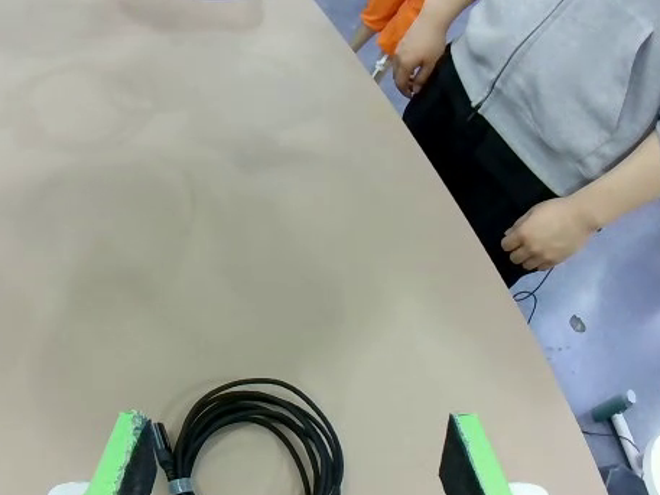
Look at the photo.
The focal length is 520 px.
- depth of pixel x=510, y=386
Give it in centimetres. Reply in plain English.
- Maybe 50.8 centimeters.
- How much further from the camera does pixel x=537, y=152 appear to be than pixel x=282, y=147 in centimetres? Reply in plain English.
- By about 11.4 centimeters.
- Is it pixel x=319, y=458 or pixel x=169, y=26 that's farther from the camera? Reply in plain English.
- It's pixel x=169, y=26.
- Pixel x=523, y=104 — depth in centimetres? Reply in plain English.
- Its depth is about 68.7 centimeters.
